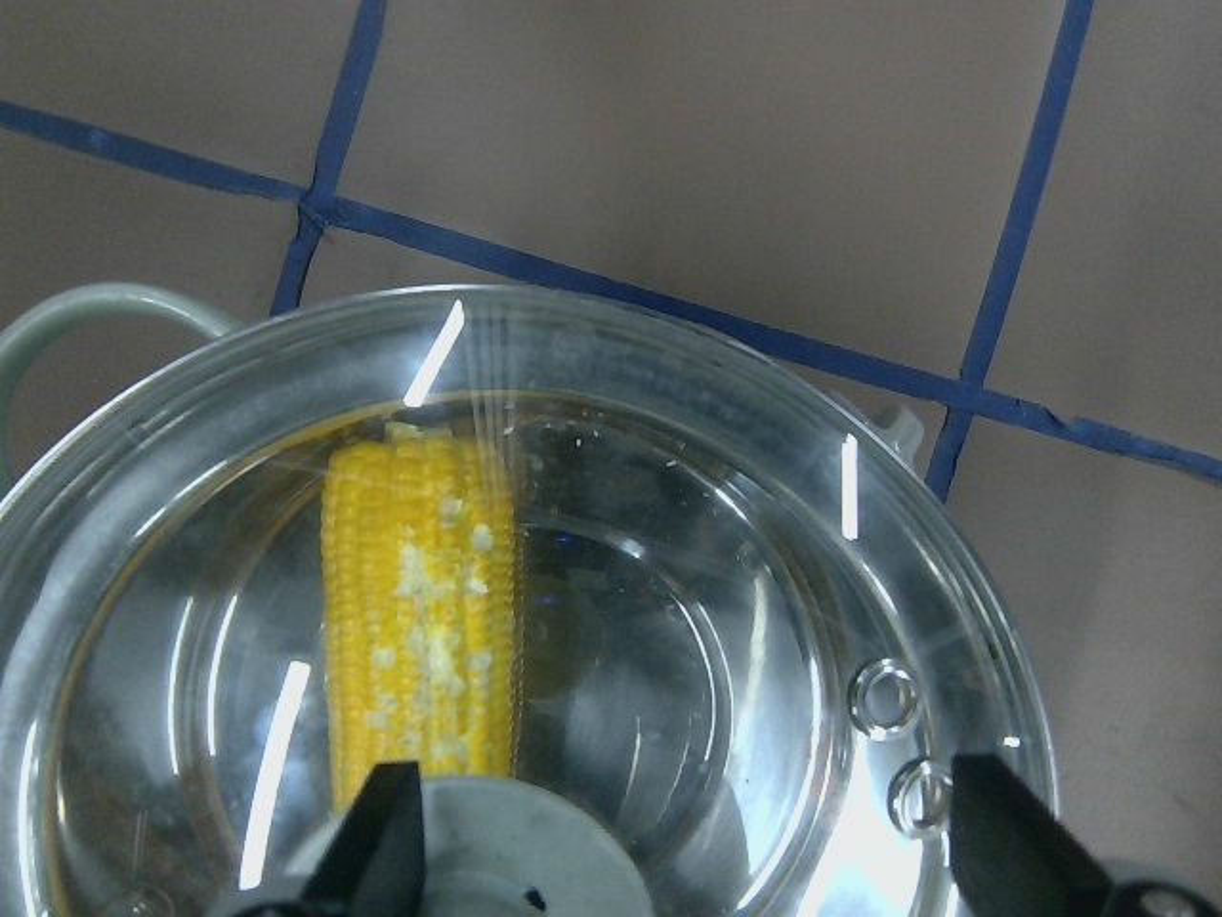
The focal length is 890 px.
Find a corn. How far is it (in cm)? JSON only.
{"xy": [417, 511], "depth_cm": 21.1}
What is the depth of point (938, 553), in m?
0.191
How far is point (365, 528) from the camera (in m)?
0.212
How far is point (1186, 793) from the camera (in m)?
0.333
